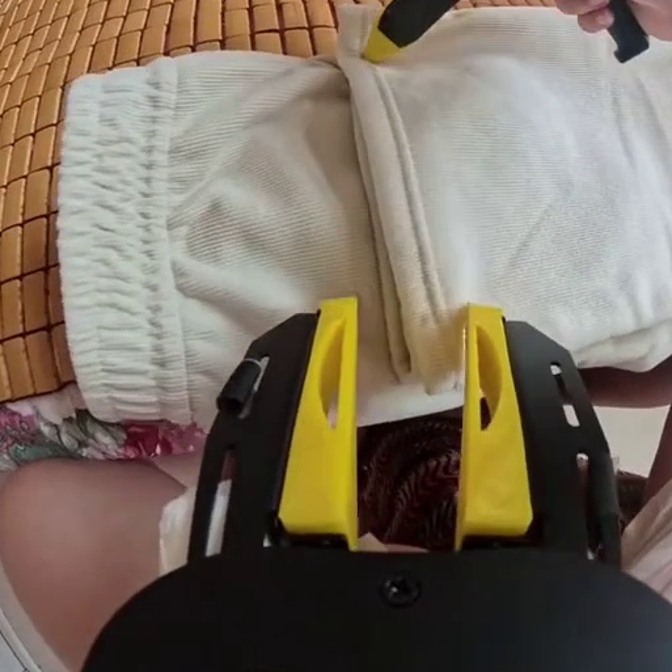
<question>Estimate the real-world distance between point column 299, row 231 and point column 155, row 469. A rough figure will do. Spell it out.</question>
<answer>twenty-two centimetres</answer>
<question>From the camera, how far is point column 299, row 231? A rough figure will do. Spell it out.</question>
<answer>eighteen centimetres</answer>
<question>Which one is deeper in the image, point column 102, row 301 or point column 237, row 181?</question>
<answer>point column 237, row 181</answer>
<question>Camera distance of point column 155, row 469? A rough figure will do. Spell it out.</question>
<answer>twenty-seven centimetres</answer>
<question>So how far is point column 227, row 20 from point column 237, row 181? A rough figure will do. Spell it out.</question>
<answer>twenty-one centimetres</answer>
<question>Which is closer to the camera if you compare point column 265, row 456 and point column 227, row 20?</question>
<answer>point column 265, row 456</answer>
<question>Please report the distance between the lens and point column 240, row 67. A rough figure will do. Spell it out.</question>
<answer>eighteen centimetres</answer>
